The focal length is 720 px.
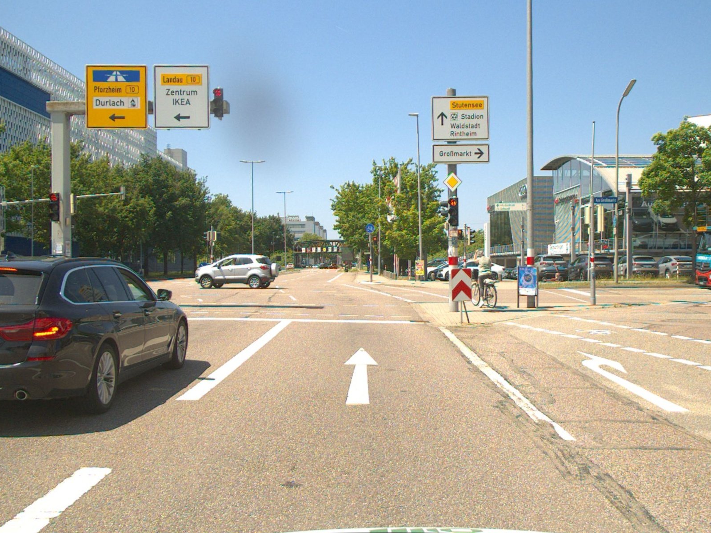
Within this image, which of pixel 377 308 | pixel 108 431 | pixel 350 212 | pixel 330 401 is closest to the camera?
pixel 108 431

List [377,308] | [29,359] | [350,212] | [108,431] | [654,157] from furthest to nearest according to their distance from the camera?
[350,212]
[654,157]
[377,308]
[108,431]
[29,359]

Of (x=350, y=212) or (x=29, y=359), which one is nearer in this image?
(x=29, y=359)

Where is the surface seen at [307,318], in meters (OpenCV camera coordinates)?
(-1.24, 1.26, 18.54)

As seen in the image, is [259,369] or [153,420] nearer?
[153,420]

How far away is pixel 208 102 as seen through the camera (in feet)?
70.3

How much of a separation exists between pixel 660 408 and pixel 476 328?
8.63 meters

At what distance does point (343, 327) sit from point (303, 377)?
22.3 feet

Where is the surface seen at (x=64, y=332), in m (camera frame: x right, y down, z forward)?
(-2.48, 0.54, 6.25)

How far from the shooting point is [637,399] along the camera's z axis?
8329 mm

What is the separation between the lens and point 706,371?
34.6 ft

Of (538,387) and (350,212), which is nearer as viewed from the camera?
(538,387)

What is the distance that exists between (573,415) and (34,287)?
5.31m

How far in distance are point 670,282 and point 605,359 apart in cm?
2665

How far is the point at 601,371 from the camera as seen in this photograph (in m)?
10.3

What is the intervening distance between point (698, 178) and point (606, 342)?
79.3 ft

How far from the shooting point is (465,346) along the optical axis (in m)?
12.9

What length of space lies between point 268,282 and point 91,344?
2953 centimetres

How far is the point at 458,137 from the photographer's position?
68.9 feet

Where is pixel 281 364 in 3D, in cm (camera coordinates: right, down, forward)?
(-109, 138, 1062)

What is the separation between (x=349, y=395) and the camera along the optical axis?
8.16 metres

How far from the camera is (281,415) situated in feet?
23.6

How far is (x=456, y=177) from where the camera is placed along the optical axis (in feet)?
68.9
